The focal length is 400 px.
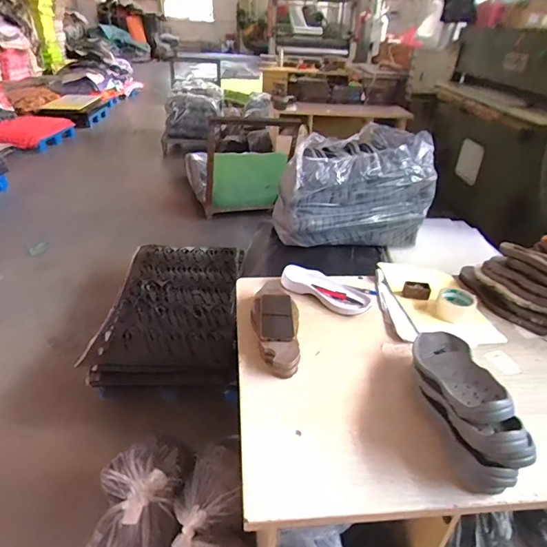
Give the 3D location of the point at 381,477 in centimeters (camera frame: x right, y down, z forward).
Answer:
(18.0, 34.2, 67.6)

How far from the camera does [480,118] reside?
2.183 metres

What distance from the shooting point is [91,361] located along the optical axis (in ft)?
4.717

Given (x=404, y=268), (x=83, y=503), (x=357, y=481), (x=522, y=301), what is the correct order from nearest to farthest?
(x=357, y=481)
(x=522, y=301)
(x=404, y=268)
(x=83, y=503)

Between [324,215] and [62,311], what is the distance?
142.5 cm

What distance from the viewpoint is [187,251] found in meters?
2.045

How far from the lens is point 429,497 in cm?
64.6

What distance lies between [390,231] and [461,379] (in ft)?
3.466

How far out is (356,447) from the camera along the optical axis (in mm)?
719

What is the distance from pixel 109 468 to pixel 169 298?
68.4 cm

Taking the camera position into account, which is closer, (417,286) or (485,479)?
(485,479)

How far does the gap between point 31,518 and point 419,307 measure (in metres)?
1.569

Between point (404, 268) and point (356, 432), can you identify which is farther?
point (404, 268)

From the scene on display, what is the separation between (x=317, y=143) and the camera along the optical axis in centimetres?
168.4

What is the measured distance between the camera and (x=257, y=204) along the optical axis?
9.018 feet

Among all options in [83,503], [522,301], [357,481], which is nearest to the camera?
[357,481]

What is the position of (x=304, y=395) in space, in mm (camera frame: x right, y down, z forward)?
(62, 249, 822)

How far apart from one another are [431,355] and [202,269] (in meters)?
1.284

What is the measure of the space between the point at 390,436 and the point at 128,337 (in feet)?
3.545

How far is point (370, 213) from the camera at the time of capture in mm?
1662

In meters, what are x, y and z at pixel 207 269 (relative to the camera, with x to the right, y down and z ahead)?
(-0.311, -0.018, 1.910)

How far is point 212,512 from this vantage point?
3.606ft

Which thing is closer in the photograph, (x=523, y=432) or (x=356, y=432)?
(x=523, y=432)
